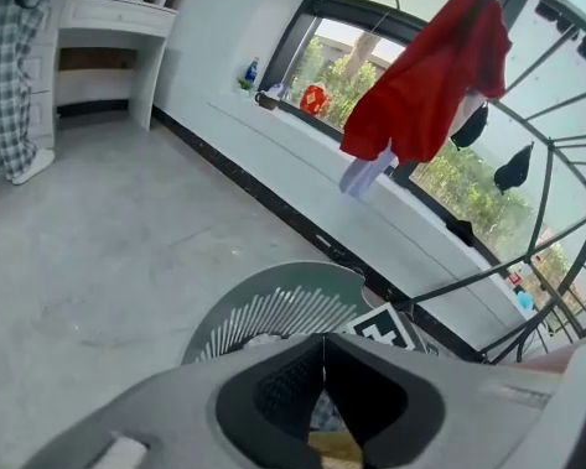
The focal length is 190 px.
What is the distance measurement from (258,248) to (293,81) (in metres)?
1.024

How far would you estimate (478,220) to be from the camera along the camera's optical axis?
698 millimetres

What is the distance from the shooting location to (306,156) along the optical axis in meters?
0.705

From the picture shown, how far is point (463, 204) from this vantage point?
2.367ft

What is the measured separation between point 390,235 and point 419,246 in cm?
11.5

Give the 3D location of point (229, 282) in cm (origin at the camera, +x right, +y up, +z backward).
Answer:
(-18.9, -14.1, -54.2)

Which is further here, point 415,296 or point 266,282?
point 415,296

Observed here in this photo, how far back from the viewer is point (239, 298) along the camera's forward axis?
238mm

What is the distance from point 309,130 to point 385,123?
590 millimetres

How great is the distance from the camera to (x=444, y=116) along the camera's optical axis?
0.211m

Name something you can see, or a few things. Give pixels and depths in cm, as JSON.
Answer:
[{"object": "basket", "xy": [259, 314], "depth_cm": 32.8}]

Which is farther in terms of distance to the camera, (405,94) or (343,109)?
(343,109)

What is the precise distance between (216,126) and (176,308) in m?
0.887

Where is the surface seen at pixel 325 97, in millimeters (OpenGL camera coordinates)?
(149, 741, -872)

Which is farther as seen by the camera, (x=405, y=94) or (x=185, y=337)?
(x=185, y=337)

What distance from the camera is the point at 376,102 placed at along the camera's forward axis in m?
0.255

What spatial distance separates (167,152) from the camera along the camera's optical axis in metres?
0.928

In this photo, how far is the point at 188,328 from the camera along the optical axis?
401 millimetres
